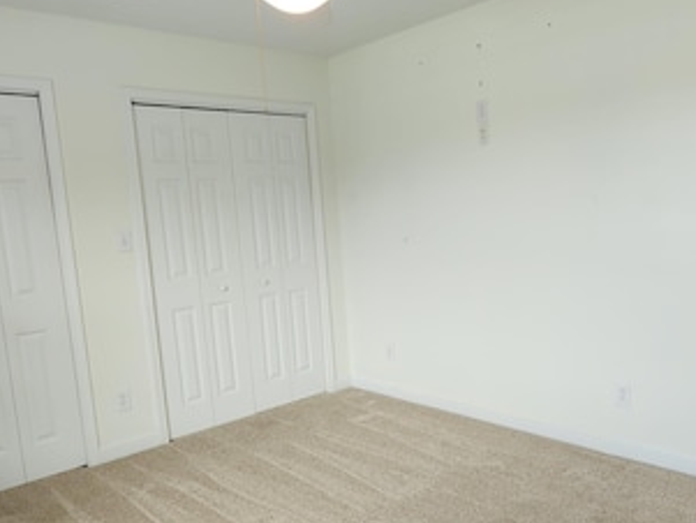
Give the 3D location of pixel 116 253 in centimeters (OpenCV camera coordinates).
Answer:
(-126, -3, 360)

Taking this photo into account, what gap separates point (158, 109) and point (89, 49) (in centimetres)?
45

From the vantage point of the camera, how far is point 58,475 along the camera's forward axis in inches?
133

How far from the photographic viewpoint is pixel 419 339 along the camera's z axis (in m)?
4.04

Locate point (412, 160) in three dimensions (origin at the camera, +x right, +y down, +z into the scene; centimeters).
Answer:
(42, -62, 393)

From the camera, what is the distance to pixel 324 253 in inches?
176

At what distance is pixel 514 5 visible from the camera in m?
3.22

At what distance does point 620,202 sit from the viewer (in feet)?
9.48

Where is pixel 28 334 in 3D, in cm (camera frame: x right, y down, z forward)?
(-161, 38, 333)

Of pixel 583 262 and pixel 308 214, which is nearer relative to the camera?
pixel 583 262

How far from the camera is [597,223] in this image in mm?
2986

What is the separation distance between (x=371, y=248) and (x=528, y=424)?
1613 millimetres

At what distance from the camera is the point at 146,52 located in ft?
12.0

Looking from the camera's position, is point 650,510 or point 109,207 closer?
point 650,510

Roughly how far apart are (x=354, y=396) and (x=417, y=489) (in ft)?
5.06

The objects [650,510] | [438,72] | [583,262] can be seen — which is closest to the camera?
[650,510]

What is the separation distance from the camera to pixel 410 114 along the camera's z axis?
3.90m

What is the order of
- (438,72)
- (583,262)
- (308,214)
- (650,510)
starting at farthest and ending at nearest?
(308,214) → (438,72) → (583,262) → (650,510)

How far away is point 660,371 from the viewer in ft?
9.24

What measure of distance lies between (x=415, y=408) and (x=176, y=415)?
4.82 ft

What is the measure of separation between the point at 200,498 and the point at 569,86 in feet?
8.77

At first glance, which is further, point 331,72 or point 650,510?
point 331,72

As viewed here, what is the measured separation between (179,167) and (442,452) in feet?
7.34
